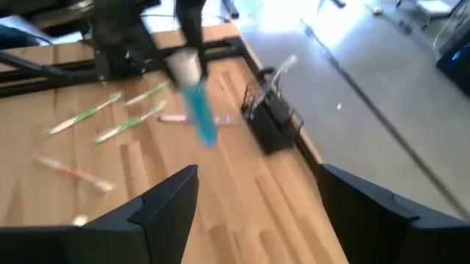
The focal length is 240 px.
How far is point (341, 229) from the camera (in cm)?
8.7
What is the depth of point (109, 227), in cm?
5.6
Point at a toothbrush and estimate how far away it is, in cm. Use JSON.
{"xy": [114, 96], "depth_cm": 62.3}
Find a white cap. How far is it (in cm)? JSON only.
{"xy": [183, 59], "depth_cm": 19.6}
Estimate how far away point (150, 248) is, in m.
0.06
